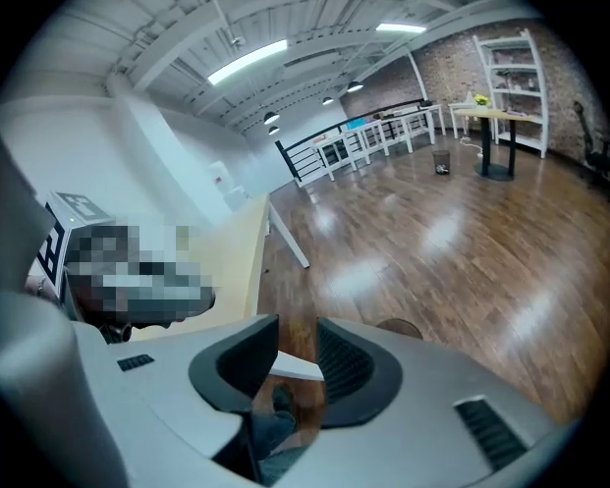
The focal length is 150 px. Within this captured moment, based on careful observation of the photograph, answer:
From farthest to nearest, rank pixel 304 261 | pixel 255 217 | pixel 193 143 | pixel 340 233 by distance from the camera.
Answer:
pixel 193 143 > pixel 340 233 > pixel 304 261 > pixel 255 217

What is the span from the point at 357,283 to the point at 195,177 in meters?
1.949

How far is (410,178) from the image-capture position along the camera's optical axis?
1.668 meters

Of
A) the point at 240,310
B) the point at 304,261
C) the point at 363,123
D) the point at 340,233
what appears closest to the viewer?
the point at 240,310

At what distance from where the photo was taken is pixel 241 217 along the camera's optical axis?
817mm

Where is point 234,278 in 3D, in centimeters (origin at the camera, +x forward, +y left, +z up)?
(36.8, 18.8, -9.2)

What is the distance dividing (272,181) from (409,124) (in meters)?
4.856

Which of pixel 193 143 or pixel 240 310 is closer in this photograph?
pixel 240 310

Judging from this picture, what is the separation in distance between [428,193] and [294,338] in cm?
189.4

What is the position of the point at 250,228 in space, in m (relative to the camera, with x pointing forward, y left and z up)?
(0.592, 0.224, 0.065)

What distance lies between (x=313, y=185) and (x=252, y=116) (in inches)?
187.48

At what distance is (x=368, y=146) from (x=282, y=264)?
11.168 feet

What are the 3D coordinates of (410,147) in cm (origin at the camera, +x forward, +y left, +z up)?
(223.3, -203.1, 184.7)

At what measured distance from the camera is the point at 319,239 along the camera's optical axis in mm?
1627

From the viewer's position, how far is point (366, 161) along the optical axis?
2685 mm

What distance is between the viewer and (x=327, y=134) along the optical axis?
2.397m

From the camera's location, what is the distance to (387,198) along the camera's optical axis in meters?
1.585

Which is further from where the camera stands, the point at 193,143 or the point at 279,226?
the point at 193,143

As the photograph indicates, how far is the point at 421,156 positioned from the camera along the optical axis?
1953mm

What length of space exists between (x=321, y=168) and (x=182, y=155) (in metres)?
2.915

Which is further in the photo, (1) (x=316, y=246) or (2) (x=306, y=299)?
(1) (x=316, y=246)

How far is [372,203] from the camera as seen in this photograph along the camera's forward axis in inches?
64.90

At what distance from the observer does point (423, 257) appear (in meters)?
0.903
